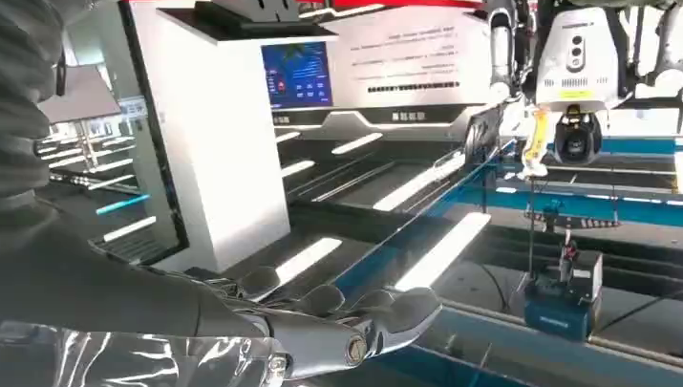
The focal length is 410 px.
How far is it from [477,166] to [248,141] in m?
2.598

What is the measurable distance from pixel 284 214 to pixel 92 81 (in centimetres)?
275.4

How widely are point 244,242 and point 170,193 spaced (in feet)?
2.659

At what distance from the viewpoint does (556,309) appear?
184.6cm

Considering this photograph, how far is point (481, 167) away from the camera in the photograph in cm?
466.6

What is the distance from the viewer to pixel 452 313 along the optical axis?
2.325 metres

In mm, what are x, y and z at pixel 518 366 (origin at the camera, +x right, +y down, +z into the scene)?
(941, 924, 2209)

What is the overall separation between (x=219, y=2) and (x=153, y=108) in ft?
8.278

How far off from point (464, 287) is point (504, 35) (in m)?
1.790

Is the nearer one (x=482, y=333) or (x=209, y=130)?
(x=482, y=333)

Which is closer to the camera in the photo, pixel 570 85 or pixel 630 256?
pixel 570 85

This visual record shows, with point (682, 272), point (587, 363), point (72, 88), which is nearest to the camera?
point (72, 88)

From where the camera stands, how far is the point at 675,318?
2.363 meters

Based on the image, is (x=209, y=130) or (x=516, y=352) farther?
(x=209, y=130)

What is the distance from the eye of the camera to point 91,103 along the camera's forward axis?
4.270 feet

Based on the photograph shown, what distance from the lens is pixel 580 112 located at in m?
1.658

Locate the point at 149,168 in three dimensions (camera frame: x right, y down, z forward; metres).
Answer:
(-1.752, -0.226, 3.702)

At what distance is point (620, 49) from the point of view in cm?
149.5

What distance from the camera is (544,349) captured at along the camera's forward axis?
2.040 m

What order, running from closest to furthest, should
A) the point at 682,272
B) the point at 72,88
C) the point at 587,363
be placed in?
the point at 72,88 → the point at 587,363 → the point at 682,272

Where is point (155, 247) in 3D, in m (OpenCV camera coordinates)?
(-1.732, 0.506, 3.766)

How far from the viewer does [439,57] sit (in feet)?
21.283

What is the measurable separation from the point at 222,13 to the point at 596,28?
4.231 ft
